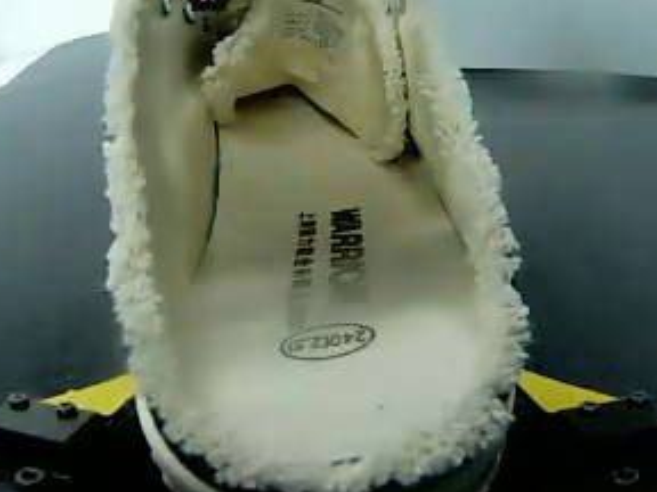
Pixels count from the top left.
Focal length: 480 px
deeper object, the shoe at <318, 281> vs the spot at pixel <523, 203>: The spot at pixel <523, 203>.
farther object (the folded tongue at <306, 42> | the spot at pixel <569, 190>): The spot at pixel <569, 190>.
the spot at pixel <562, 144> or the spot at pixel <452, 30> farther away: The spot at pixel <452, 30>.
